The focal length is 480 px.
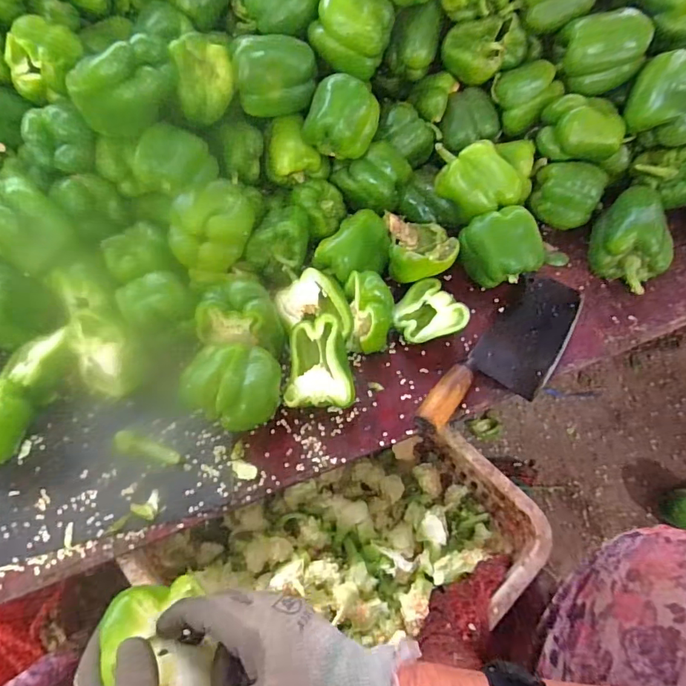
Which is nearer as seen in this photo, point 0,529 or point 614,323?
point 0,529

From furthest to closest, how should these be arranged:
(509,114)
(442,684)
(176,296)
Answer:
(509,114)
(176,296)
(442,684)

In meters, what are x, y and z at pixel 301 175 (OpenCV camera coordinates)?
(-0.058, -0.236, 0.676)

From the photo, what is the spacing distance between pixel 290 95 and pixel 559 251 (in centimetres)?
42.1

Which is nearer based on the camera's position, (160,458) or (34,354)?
(160,458)

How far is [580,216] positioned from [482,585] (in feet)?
1.574

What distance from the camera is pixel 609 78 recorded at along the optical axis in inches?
24.60

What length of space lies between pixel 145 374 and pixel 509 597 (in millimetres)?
461

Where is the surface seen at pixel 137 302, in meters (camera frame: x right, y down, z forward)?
(-0.240, -0.047, 0.558)

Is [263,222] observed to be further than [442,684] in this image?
Yes

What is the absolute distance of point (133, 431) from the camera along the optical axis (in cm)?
55.4

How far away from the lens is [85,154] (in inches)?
23.67

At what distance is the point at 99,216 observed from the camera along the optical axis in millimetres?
630

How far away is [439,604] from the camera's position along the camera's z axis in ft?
1.592

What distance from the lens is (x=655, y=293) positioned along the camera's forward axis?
609 millimetres

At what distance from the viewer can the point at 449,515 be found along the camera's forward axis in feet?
1.858

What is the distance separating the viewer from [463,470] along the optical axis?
55.6 centimetres

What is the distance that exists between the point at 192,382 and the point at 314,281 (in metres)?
0.191

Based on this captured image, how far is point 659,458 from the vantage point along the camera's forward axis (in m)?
0.822

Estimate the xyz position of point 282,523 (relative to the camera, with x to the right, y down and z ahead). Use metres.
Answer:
(-0.071, 0.213, 0.565)

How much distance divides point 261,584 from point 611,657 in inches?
14.28

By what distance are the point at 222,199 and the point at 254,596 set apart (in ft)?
1.395

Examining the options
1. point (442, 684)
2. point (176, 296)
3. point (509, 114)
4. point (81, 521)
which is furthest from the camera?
point (509, 114)
